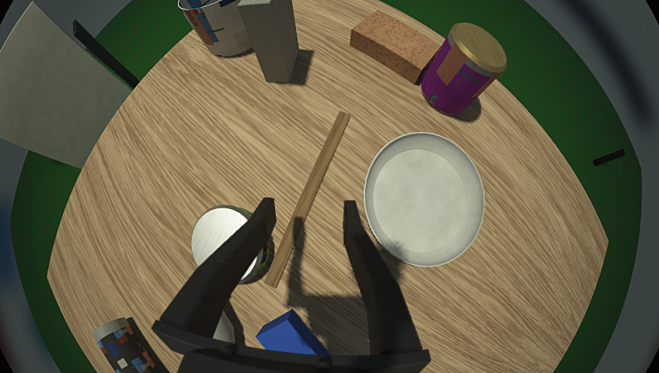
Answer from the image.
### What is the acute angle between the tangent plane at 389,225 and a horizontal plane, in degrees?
0

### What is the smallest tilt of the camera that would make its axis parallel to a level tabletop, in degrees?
79

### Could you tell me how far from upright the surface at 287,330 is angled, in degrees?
90

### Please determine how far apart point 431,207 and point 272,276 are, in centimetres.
19.4

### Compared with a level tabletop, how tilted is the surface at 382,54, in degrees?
90

